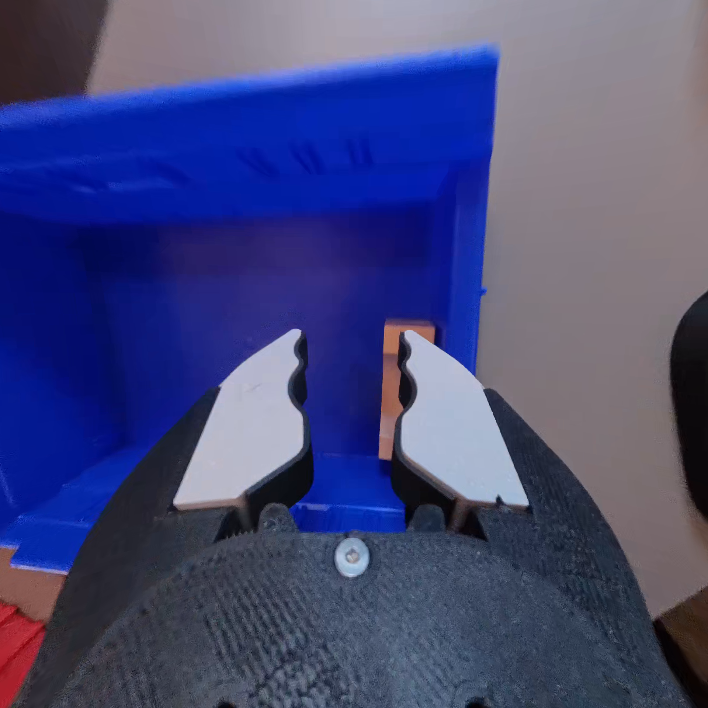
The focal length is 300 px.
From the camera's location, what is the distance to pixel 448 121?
0.355 feet

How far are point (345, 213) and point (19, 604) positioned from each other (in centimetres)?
50.1

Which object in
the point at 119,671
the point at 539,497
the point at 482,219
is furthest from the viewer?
the point at 482,219

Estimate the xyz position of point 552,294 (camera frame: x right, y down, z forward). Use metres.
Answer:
(0.125, -0.038, 0.187)

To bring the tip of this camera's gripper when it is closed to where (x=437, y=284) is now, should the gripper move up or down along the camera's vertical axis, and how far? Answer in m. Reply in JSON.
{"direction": "up", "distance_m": 0.032}

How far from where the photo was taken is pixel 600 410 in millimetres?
200

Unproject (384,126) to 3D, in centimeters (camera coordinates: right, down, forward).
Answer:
(1.1, -8.5, 11.1)

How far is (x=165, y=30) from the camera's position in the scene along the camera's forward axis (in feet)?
0.595

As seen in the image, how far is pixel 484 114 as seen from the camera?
0.104m

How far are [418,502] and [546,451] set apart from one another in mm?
34

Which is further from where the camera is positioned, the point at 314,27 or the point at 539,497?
the point at 314,27

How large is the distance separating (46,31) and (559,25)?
1.012 ft

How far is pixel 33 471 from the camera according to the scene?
0.201 meters

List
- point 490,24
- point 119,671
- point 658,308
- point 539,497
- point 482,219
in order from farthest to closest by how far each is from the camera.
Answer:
point 658,308 > point 490,24 > point 482,219 > point 539,497 > point 119,671

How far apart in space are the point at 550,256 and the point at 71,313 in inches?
13.14

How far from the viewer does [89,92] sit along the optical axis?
0.196 meters

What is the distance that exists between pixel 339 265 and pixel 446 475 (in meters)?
0.162

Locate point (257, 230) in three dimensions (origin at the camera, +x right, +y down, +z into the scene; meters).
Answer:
(-0.065, -0.084, 0.202)

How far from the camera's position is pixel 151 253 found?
215mm

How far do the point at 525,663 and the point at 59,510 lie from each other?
277mm

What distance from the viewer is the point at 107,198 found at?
16.8 cm

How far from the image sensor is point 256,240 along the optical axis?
0.667ft

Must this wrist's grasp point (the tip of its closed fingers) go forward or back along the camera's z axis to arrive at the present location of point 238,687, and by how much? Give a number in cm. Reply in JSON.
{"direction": "back", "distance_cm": 10.7}

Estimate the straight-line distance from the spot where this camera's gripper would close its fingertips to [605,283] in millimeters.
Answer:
162

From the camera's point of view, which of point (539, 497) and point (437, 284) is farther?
point (437, 284)

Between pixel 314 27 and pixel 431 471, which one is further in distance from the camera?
pixel 314 27

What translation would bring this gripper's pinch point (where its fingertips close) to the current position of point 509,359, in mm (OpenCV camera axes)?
(106, 13, 57)
